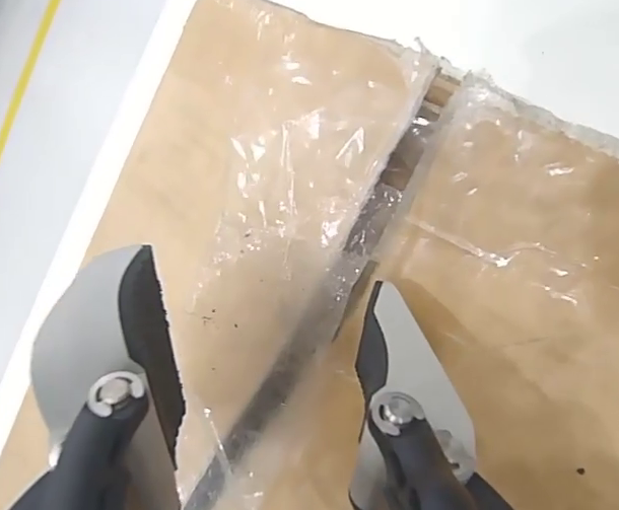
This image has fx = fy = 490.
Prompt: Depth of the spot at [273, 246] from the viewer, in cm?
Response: 15.4 centimeters

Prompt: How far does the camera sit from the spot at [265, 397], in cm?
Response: 14.9 centimeters

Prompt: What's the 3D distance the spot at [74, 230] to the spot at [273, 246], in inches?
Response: 17.5 inches

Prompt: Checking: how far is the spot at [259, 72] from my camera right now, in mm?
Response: 168 millimeters

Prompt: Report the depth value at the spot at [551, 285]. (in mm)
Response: 114 millimeters

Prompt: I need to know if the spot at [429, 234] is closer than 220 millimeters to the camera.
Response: yes

